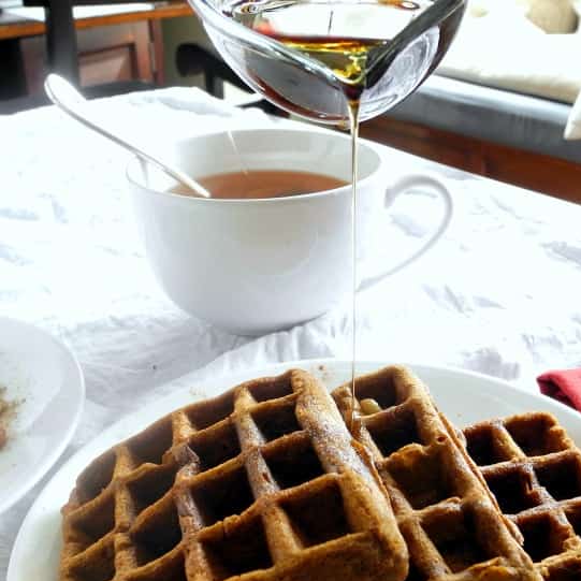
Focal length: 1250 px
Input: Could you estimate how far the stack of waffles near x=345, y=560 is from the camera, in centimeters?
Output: approximately 37 centimeters
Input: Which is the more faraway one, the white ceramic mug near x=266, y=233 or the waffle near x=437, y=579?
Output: the white ceramic mug
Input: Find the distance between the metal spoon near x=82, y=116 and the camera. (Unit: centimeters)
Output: approximately 55 centimeters
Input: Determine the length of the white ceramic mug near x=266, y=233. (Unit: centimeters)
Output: approximately 13 centimeters
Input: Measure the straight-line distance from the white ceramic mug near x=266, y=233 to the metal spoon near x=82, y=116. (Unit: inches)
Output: approximately 4 inches
